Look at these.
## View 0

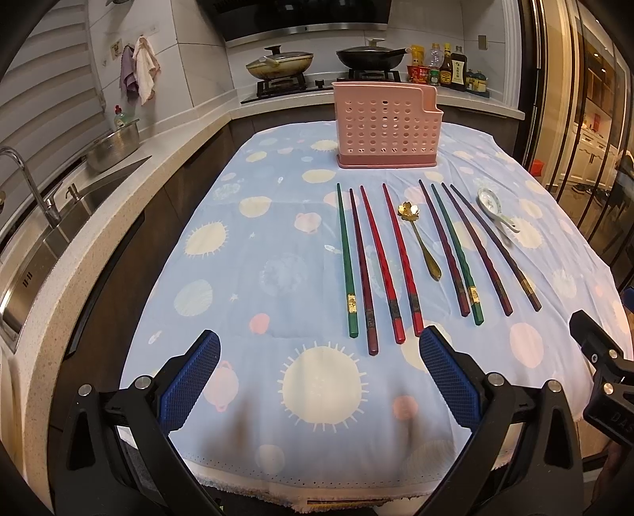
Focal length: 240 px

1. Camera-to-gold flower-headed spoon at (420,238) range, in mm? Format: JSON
{"estimate_mm": 265}
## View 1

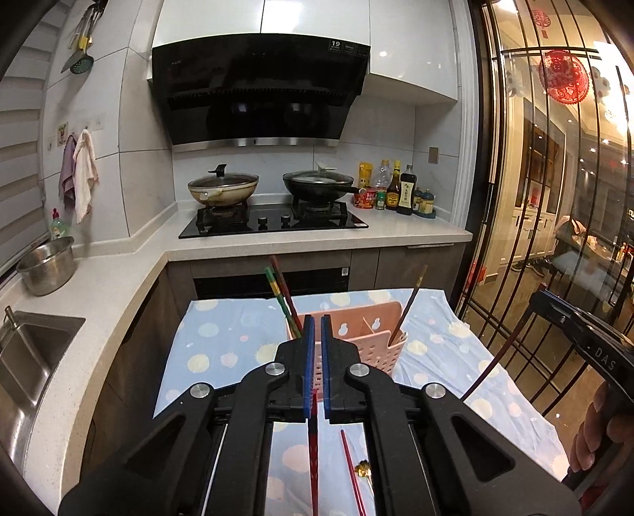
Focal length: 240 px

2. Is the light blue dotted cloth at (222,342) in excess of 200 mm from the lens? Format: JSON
{"estimate": true}
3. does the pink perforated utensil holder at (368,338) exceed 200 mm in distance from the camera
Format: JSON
{"estimate": true}
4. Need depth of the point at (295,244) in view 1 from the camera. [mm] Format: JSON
{"estimate_mm": 836}
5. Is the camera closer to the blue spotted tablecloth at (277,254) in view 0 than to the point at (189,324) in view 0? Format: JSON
{"estimate": false}
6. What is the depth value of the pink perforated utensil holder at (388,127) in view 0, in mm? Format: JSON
{"estimate_mm": 344}
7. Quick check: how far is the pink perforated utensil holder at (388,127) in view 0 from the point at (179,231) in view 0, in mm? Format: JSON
{"estimate_mm": 497}
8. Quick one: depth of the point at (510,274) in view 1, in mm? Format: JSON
{"estimate_mm": 921}
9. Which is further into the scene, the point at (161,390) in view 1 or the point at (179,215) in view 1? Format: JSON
{"estimate": "point at (179,215) in view 1"}
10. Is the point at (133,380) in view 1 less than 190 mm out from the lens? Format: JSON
{"estimate": false}
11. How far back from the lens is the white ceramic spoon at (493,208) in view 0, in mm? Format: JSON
{"estimate_mm": 288}
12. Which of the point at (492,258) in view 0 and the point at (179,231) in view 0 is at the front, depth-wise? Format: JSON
{"estimate": "point at (492,258) in view 0"}
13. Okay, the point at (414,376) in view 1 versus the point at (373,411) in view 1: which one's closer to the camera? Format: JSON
{"estimate": "point at (373,411) in view 1"}
